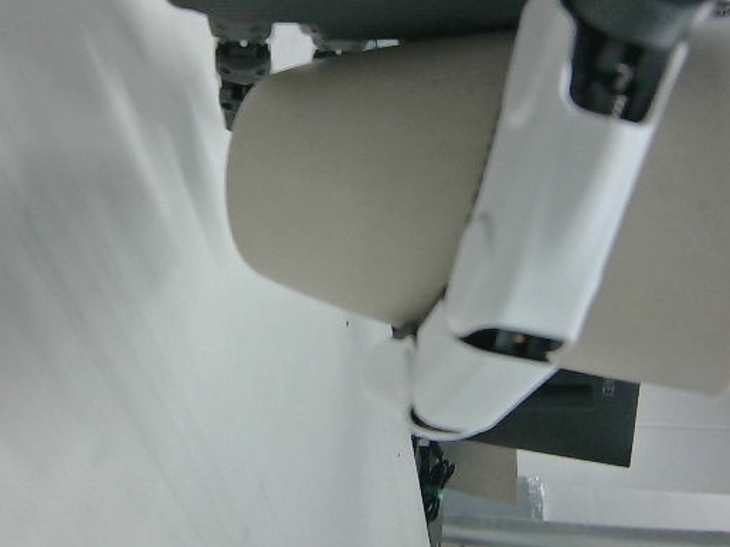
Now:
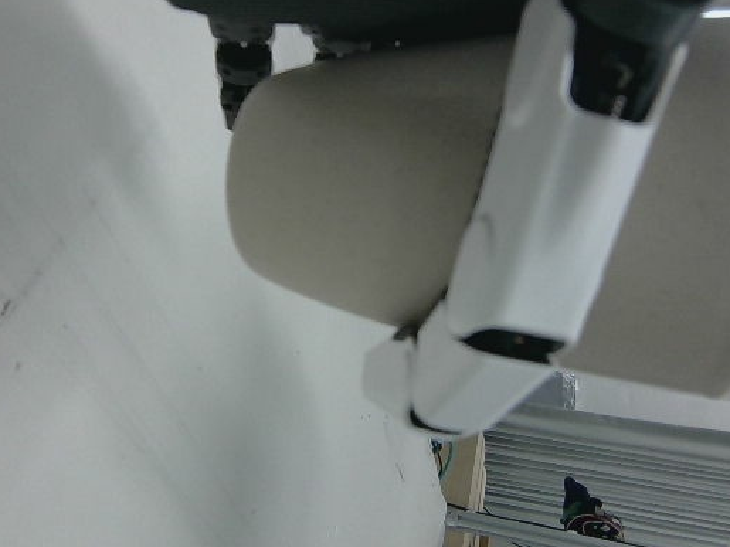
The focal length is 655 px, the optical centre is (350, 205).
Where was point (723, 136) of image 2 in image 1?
moved
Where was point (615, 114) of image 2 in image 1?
on the gripper
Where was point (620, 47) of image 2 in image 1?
on the gripper
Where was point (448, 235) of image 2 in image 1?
moved
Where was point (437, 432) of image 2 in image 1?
on the gripper
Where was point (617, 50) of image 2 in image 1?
on the gripper
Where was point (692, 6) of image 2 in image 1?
on the gripper
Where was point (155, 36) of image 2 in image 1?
out of view
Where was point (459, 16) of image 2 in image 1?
on the gripper
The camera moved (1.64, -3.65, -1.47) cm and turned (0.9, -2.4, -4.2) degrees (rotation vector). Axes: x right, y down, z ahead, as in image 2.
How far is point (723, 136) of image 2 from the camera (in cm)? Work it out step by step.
In image 1: it moved, so can't triangulate
Depth by eye ≈ 9.4 cm
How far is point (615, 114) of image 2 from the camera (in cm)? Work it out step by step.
In image 1: it moves with the camera, so can't triangulate
Depth by eye ≈ 7.3 cm
